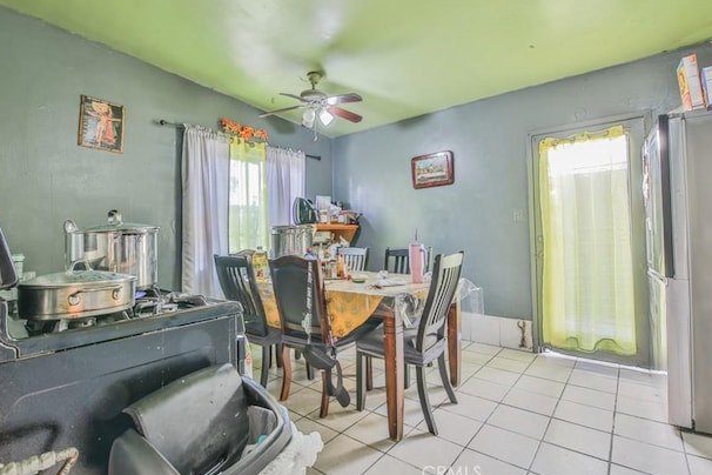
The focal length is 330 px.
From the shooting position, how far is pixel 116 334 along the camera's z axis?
0.75 m

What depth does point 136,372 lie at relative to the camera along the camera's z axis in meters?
0.78

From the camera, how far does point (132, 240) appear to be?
4.69ft

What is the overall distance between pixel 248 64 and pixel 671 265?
307 centimetres

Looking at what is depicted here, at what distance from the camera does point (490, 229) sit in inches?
131

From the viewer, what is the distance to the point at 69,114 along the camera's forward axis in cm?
219

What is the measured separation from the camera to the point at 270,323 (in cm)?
231

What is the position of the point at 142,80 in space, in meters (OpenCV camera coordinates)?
(-1.69, -1.24, 2.57)

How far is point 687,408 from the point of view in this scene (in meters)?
1.81

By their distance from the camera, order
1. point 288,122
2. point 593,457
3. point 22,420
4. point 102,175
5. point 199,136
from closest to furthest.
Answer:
point 22,420 < point 593,457 < point 102,175 < point 199,136 < point 288,122

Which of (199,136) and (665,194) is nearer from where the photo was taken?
(665,194)

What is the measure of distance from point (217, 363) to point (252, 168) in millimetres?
2738

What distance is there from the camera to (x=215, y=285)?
300 centimetres

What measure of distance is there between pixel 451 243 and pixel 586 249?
118 cm

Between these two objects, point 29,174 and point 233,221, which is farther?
point 233,221

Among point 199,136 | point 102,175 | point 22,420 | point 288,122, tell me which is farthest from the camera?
point 288,122

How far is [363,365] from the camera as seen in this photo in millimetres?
2190

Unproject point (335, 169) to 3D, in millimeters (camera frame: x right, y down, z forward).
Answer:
(-286, -923, 4517)

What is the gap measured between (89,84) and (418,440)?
3.12 meters

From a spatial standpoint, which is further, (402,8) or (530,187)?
(530,187)

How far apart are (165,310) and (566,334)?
315 centimetres

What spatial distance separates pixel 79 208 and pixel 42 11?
1.21 metres

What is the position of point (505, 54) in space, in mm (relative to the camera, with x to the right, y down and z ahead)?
(1130, -1383, 2524)
